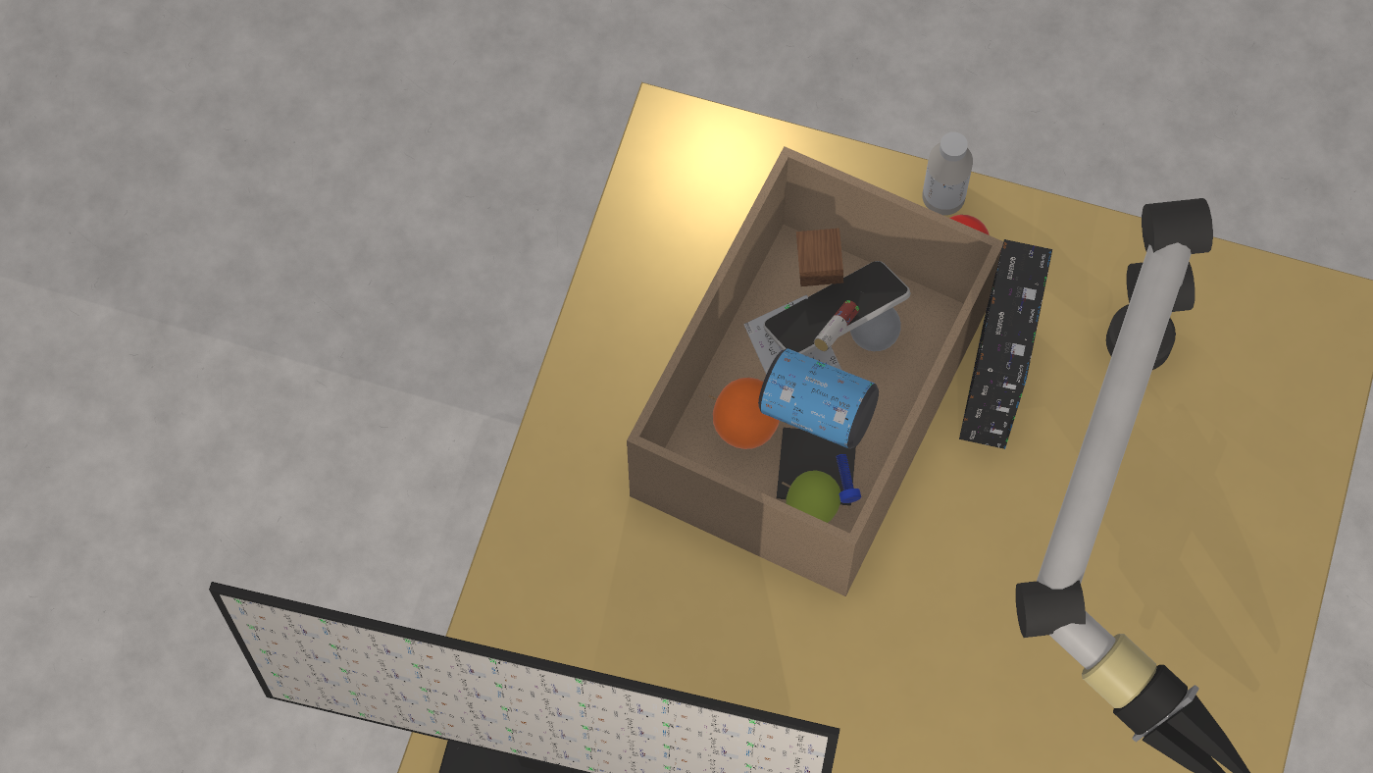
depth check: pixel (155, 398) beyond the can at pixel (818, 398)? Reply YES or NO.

YES

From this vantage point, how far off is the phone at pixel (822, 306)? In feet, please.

approx. 9.6 ft

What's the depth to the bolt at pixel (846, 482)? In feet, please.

approx. 9.5 ft

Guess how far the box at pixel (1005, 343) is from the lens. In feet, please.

approx. 9.1 ft

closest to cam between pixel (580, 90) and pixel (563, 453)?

pixel (563, 453)

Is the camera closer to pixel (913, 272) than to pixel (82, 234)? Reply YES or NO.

YES

